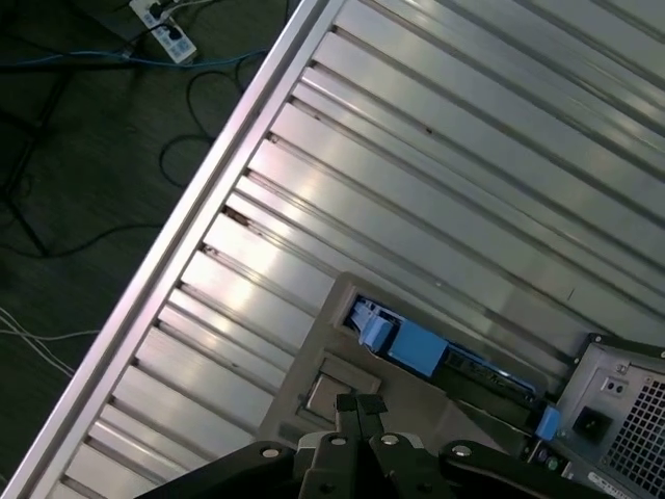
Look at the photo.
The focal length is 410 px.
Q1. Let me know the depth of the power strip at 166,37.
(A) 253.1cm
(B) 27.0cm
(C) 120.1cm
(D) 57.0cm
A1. (C) 120.1cm

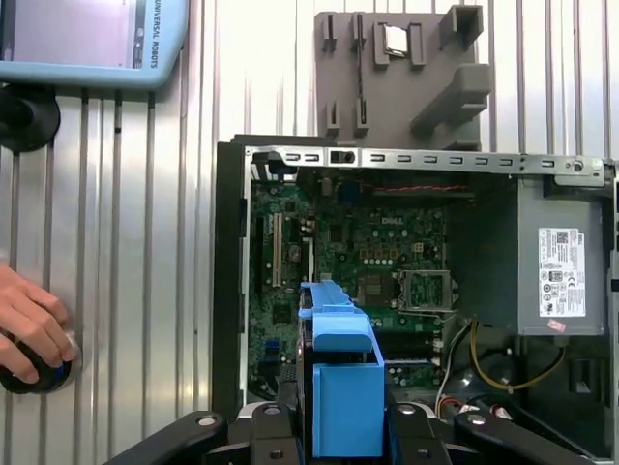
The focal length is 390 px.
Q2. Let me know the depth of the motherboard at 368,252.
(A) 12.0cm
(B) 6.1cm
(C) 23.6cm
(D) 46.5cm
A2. (D) 46.5cm

